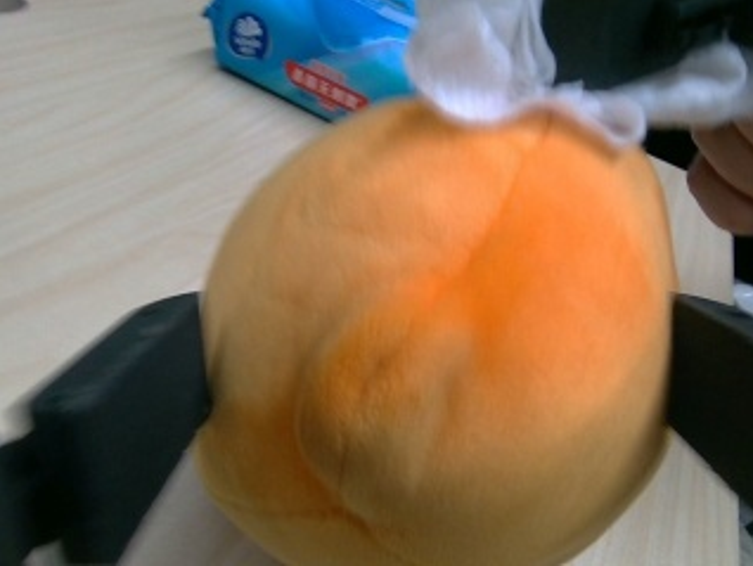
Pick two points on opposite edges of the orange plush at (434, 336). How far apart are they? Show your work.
Real size ≈ 7.5 cm
Opposite edges: (205, 325), (667, 348)
Apparent size = √((667 - 205)² + (348 - 325)²) = 463 px
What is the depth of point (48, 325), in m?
0.18
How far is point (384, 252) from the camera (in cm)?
7.6
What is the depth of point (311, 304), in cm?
7.7
